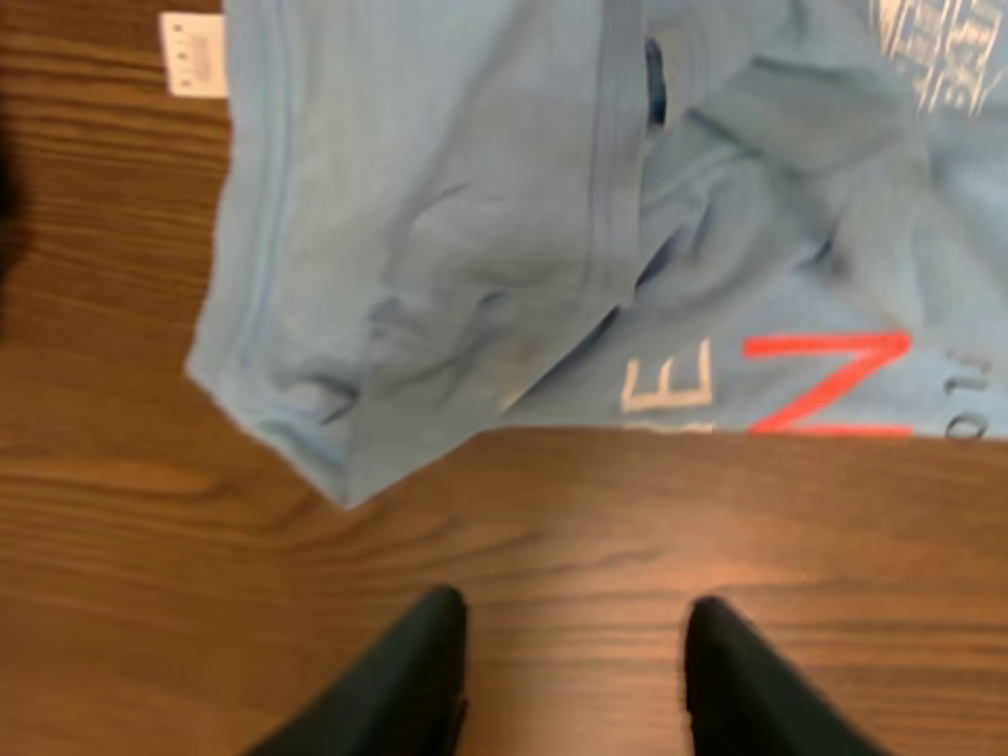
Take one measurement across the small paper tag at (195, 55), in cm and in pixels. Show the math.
Actual span ≈ 2.2 cm
Endpoints: (164, 55), (225, 55)
Span in pixels = 225 − 164 = 61 px
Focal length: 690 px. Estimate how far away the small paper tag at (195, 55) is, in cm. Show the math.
Depth = focal length × actual span ÷ span in pixels = 690 × 2.2 ÷ 61 = 24.9 cm
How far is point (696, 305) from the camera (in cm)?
23.8
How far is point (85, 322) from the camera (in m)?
0.267
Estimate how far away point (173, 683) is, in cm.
31.8
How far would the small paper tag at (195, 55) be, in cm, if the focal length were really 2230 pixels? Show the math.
Depth = focal length × actual span ÷ span in pixels = 2230 × 2.2 ÷ 61 = 80.4 cm
